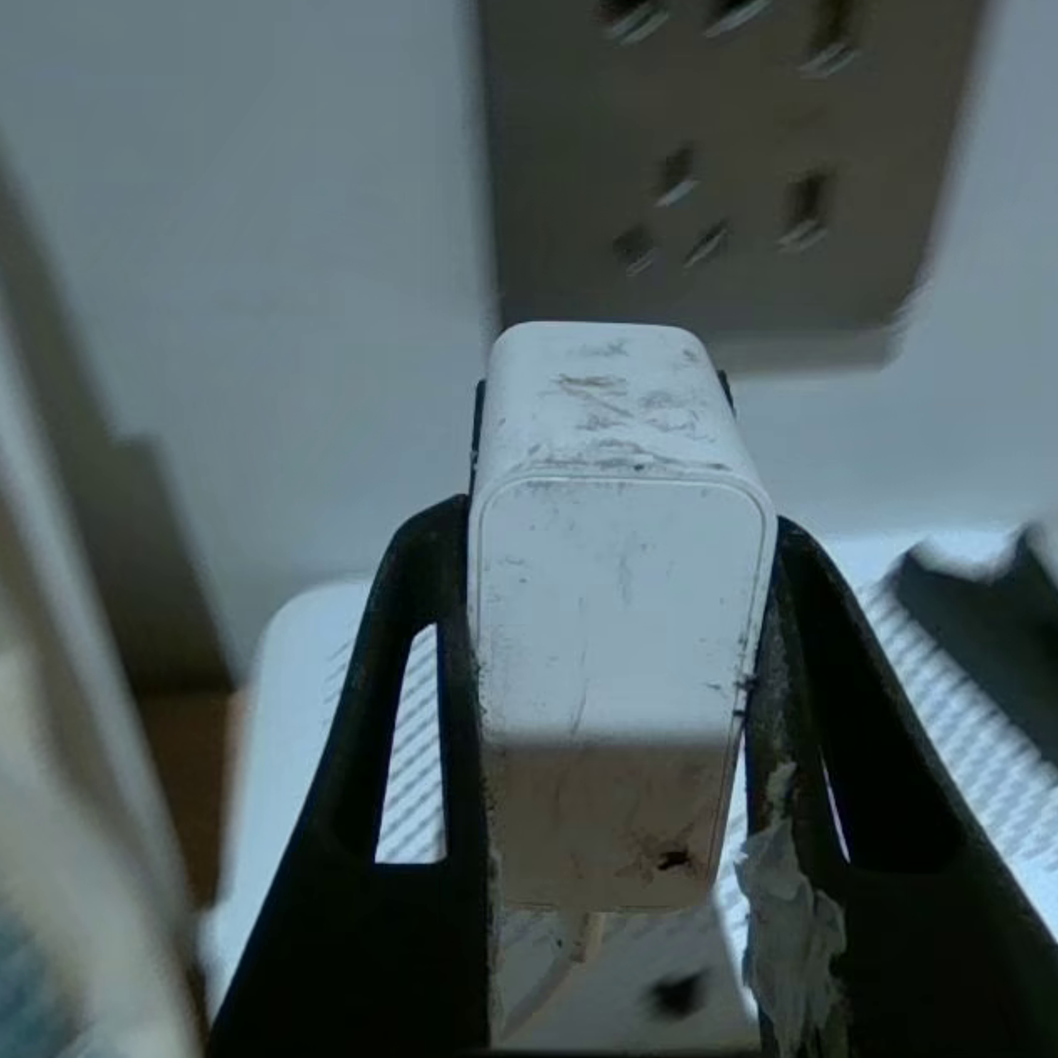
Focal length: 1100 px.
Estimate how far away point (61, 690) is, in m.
0.191
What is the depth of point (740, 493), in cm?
10.4
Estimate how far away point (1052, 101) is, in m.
0.210
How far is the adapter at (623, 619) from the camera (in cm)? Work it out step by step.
Real span ~ 3.0 cm
Opposite edges: (467, 614), (760, 624)
Span in pixels = sqrt((760 - 467)**2 + (624 - 614)**2) = 293 px
Distance from the camera = focal length * real span / span in pixels = 1100 * 3.0 / 293 = 11.3 cm
